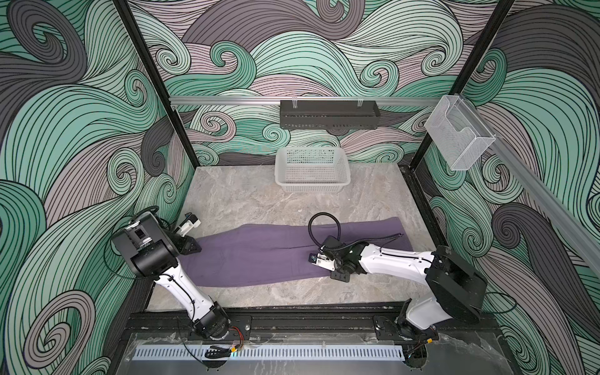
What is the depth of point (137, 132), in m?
0.820
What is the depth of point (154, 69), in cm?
86.6
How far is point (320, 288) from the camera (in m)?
0.834
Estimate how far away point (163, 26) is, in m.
0.780
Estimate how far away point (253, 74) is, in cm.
90.4
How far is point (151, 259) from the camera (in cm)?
51.9
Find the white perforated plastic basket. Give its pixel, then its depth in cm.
(297, 169), 121.9 cm
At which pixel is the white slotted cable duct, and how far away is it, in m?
(362, 355), 0.704 m
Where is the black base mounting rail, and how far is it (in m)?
(143, 328), 0.759 m
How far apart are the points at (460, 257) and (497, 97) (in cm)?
63.6
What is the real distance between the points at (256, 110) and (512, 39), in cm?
92.2
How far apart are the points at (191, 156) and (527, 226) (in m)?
1.364
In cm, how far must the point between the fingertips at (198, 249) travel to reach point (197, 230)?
9.6
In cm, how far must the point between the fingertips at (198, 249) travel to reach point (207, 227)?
11.2
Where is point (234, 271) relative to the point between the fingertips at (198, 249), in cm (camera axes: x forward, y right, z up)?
-5.2, 16.0, -7.0
